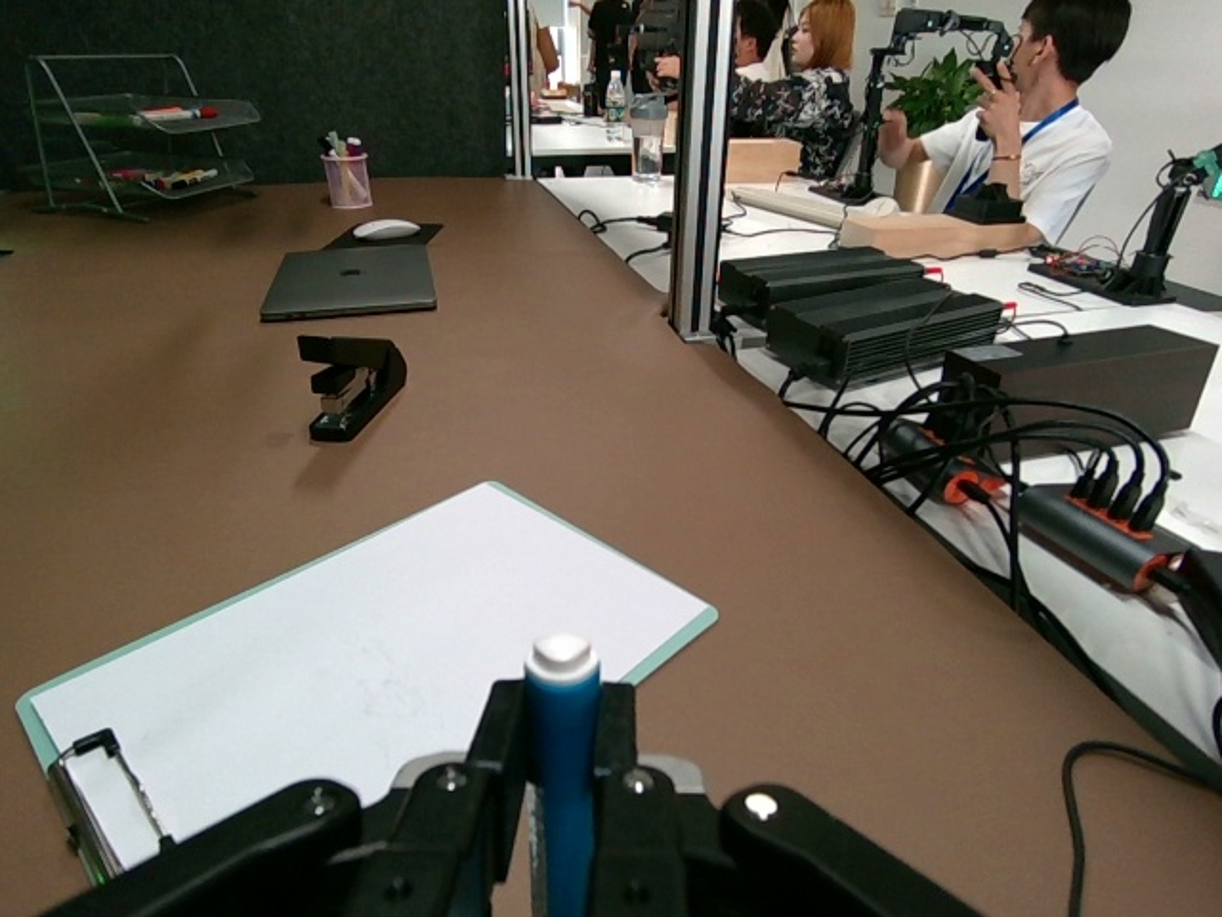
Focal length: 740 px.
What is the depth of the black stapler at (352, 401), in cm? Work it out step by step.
Real span: about 8.4 cm
Opposite edges: (352, 339), (352, 438)
Span in the image = 438 - 339 = 99 px
Distance = focal length * real span / span in the image = 740 * 8.4 / 99 = 62.8 cm
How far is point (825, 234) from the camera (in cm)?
138.6
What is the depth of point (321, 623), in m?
0.426
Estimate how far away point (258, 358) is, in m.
0.793
